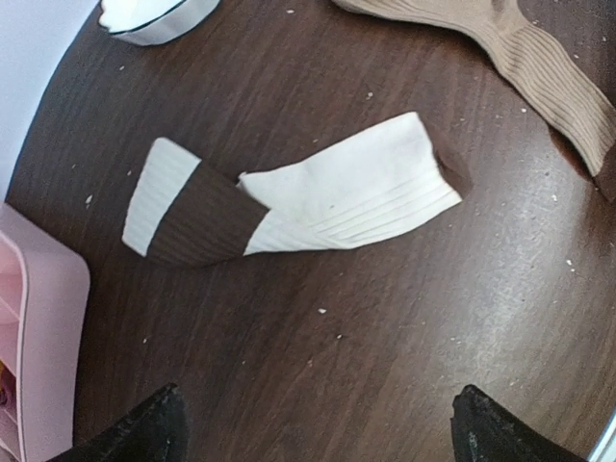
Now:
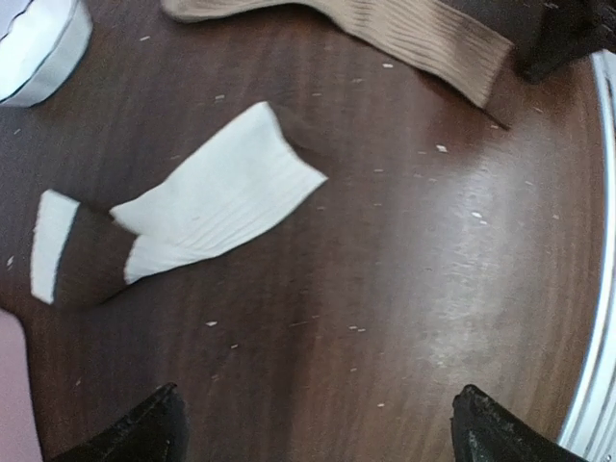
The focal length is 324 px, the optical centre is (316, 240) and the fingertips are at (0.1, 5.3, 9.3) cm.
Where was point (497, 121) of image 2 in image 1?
[602, 192]
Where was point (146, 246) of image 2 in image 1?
[274, 222]
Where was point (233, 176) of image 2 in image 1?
[377, 176]
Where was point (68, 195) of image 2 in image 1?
[187, 149]
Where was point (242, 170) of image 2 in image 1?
[387, 173]
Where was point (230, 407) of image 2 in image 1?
[316, 393]
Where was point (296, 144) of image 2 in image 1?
[442, 163]
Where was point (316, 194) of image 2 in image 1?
[448, 212]
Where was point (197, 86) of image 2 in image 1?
[347, 76]
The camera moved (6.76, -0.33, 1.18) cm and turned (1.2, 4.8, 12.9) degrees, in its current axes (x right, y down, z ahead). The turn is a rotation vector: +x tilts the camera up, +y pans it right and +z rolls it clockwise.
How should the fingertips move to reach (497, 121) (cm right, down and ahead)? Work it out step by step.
Same point in image 1: (602, 192)
Lens distortion: too large to triangulate
Depth ≈ 20.2 cm
Right of the camera ≈ 13.4 cm
Down from the camera ≈ -8.8 cm
From the fingertips = (right, down, depth) − fingertips = (13.4, -8.8, 20.2) − (0.1, 5.3, 9.3) = (13.3, -14.1, 10.9) cm
Would the fingertips close on that exact spot? no
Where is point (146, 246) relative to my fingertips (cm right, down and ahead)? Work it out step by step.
Same point in image 1: (274, 222)
Lens distortion: too large to triangulate
Depth ≈ 19.2 cm
Right of the camera ≈ -11.0 cm
Down from the camera ≈ 0.4 cm
From the fingertips = (right, down, depth) − fingertips = (-11.0, 0.4, 19.2) − (0.1, 5.3, 9.3) = (-11.1, -4.9, 9.9) cm
Would the fingertips close on that exact spot? no
